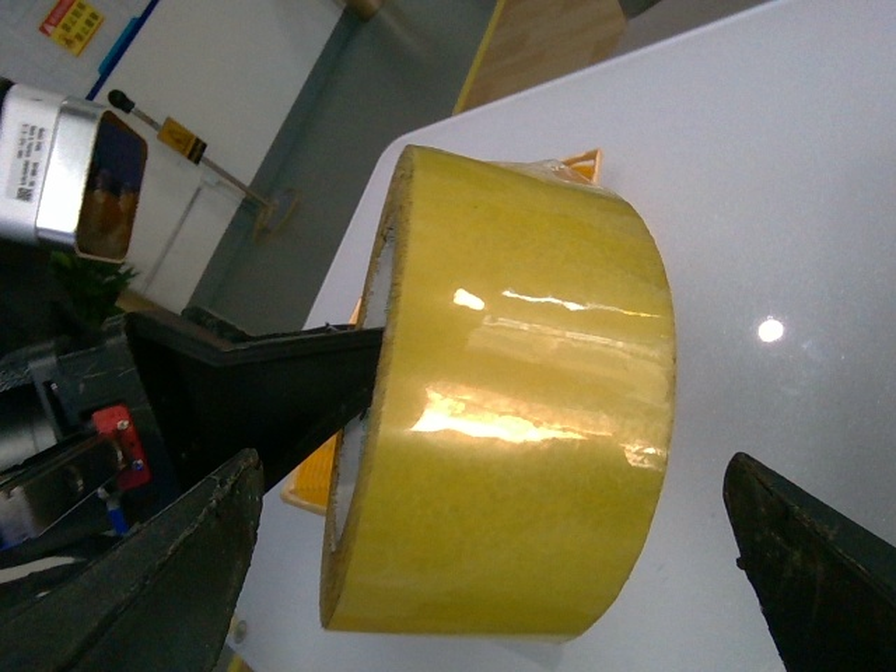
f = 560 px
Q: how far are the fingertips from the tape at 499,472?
I estimate 1.7cm.
